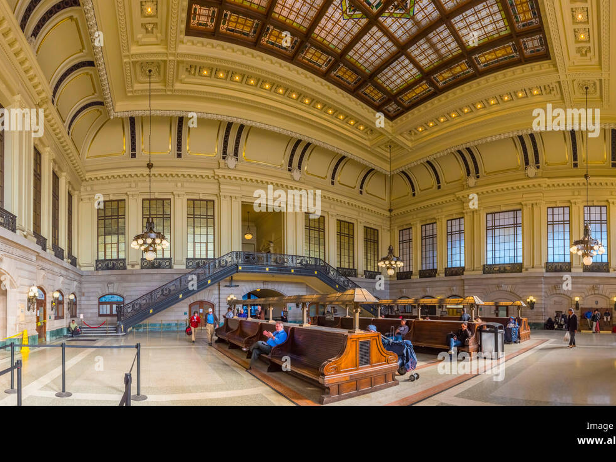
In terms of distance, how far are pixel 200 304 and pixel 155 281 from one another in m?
2.52

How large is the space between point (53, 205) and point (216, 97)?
8131 millimetres

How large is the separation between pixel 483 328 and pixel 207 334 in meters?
8.89

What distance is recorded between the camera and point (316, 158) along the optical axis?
85.8 feet

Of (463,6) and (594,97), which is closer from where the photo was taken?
(463,6)

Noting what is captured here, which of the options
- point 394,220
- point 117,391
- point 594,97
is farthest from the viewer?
point 394,220

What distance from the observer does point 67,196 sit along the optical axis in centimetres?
1905

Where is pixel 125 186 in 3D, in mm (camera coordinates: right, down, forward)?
(-9234, -2225, 21858)

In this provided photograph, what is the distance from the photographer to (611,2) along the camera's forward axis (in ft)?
45.4

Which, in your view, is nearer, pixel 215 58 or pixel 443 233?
pixel 215 58

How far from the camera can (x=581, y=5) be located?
14.6m

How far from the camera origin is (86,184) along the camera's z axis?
21700 mm

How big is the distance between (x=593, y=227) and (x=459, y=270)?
23.2 feet

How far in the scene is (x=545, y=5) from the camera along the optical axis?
1440cm

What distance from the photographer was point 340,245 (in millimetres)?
27661

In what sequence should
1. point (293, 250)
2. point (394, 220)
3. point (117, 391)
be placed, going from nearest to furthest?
point (117, 391), point (293, 250), point (394, 220)

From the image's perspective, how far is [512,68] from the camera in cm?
1867

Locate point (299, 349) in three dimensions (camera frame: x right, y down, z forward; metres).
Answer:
(-0.18, 2.32, 8.58)

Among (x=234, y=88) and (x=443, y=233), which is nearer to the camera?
(x=234, y=88)

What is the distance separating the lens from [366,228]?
2969 cm

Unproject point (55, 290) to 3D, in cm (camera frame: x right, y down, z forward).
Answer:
(-955, 226, 1623)

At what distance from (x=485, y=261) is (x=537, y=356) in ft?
47.9

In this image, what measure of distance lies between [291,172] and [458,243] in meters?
11.1
